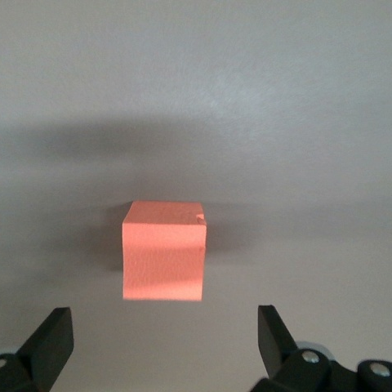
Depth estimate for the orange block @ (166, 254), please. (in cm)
23
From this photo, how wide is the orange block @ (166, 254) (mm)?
59
